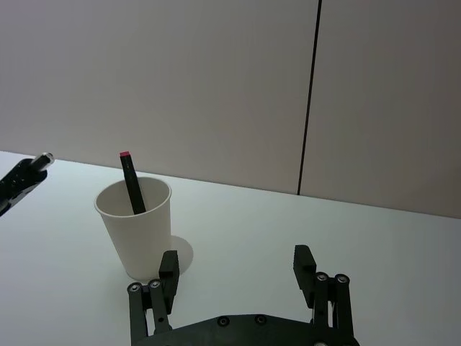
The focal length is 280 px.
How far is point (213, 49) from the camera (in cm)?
44.7
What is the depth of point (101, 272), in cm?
38.2
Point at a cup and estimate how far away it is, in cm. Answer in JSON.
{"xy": [140, 236], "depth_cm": 31.7}
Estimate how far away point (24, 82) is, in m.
0.585
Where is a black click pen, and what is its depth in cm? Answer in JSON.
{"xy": [132, 183], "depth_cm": 35.5}
